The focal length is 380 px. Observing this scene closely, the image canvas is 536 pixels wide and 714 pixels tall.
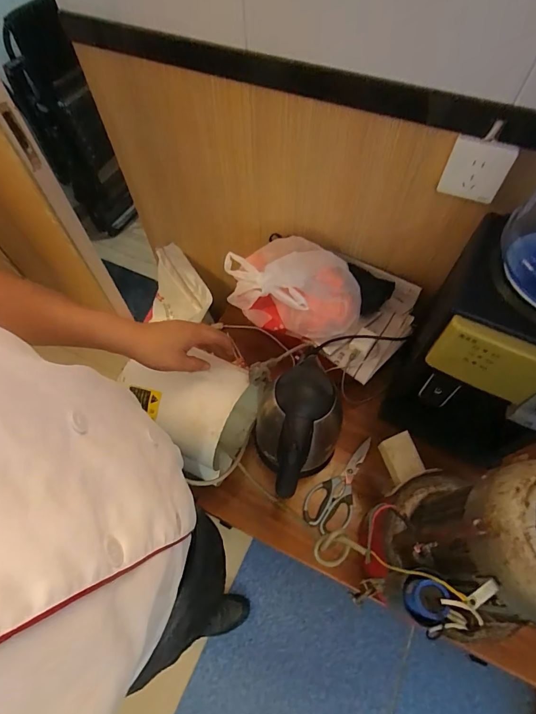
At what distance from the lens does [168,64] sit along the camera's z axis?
669 mm

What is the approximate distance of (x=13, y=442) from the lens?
217 millimetres

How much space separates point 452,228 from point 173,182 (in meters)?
0.661

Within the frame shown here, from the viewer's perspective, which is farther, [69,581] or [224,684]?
[224,684]

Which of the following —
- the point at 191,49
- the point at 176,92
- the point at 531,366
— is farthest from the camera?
the point at 176,92

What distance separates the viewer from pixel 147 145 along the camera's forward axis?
0.872 meters

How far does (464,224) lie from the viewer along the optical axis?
67.7 centimetres

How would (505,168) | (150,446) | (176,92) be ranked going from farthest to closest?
(176,92) > (505,168) > (150,446)

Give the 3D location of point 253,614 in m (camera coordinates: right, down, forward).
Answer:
(-0.050, 0.856, 1.248)

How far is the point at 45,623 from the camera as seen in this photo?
0.620ft

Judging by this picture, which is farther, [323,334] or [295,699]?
[295,699]

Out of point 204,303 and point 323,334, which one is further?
point 204,303

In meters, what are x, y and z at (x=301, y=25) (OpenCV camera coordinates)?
(0.052, -0.513, 0.585)

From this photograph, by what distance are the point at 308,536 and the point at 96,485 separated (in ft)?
1.610

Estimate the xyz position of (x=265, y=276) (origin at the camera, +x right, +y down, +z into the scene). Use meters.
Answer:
(-0.004, -0.146, 0.683)

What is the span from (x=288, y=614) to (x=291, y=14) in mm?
1520

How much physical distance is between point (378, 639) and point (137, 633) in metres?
1.282

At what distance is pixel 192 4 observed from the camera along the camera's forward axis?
532 mm

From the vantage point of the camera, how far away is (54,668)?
7.43 inches

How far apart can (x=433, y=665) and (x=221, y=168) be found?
159.2 centimetres

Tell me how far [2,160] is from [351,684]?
2.079 metres

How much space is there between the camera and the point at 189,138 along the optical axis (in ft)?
2.663

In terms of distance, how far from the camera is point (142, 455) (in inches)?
13.93
